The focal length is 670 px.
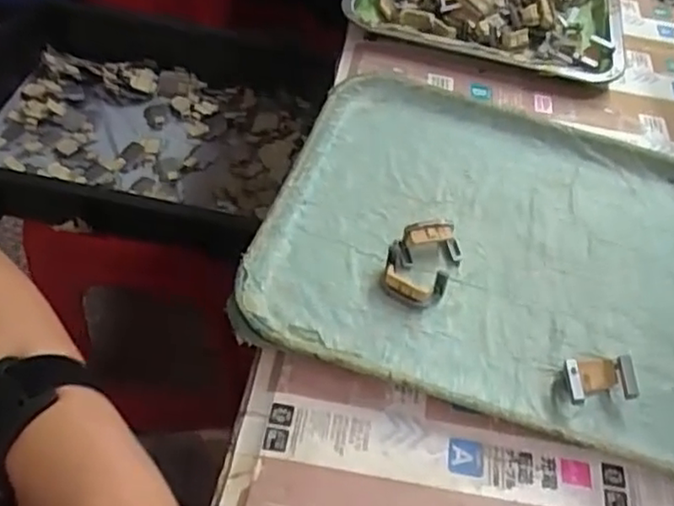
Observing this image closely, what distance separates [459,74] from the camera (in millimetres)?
581

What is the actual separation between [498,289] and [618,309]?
8.3 cm

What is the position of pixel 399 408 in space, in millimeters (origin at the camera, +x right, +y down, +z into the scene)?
(37, 90, 395)

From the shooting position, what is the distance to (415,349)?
1.360 feet

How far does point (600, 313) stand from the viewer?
1.451 feet

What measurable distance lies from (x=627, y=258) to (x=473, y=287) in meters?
0.12

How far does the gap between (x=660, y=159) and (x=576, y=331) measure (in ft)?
0.59

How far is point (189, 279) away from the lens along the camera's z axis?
2.586ft

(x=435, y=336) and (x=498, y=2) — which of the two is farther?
(x=498, y=2)

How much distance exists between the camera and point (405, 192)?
1.599 ft

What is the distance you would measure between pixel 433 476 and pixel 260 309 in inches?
5.42

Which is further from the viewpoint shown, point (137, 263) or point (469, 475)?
point (137, 263)

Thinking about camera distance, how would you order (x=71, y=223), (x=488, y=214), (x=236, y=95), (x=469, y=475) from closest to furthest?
(x=469, y=475)
(x=488, y=214)
(x=71, y=223)
(x=236, y=95)

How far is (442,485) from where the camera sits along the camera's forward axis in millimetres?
372

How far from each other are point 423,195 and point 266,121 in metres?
0.43

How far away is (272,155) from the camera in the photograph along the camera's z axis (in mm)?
831

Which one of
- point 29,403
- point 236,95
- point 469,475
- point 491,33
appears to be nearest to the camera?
point 29,403

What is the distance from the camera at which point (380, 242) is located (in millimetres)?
458

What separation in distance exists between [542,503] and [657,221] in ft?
0.77

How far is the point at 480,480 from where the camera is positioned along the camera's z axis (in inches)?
14.73

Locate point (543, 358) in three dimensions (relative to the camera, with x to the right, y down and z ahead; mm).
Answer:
(129, 65, 415)

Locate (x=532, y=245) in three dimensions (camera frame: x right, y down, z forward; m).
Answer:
(0.140, -0.006, 0.470)

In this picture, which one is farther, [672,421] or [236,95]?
[236,95]
